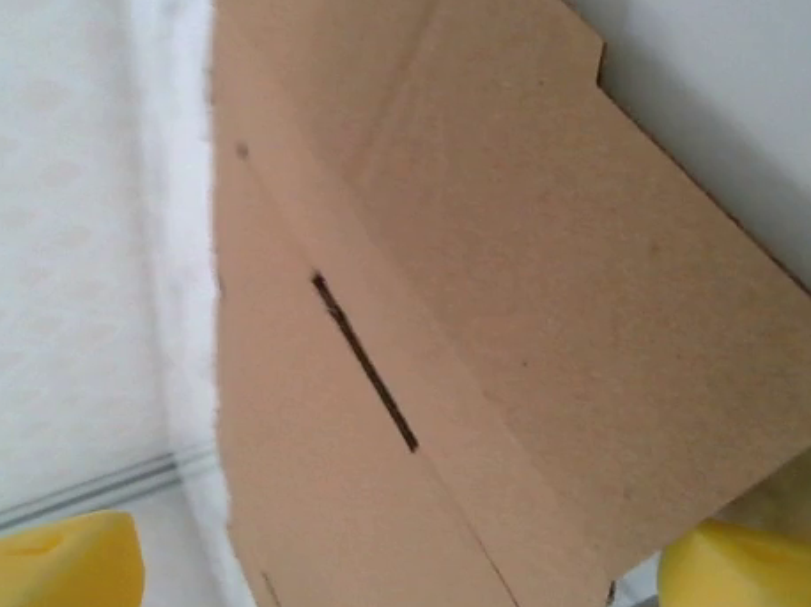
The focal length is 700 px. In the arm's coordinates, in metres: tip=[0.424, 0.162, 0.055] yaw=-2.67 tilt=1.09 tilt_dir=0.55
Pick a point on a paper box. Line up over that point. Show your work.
Paper box: pixel (502, 259)
Where the gripper would land: (623, 456)
Offset right in the picture ≈ -0.035 m
Offset up in the picture ≈ 0.019 m
Picture right, in the arm's axes = (cos(yaw), sin(yaw)) = (cos(-2.67), sin(-2.67)) = (-0.891, -0.454)
Picture up, in the arm's axes = (-sin(yaw), cos(yaw)) = (0.454, -0.891)
Move = offset right · picture right + offset up · picture up = -0.035 · (-0.891, -0.454) + 0.019 · (0.454, -0.891) = (0.040, -0.001) m
Target = tip + move = (0.424, 0.162) + (0.040, -0.001) = (0.464, 0.161) m
Length of the move = √(0.040² + (-0.001)²) = 0.040 m
Already lined up (within 0.02 m)? 0.040 ≥ 0.02, so no
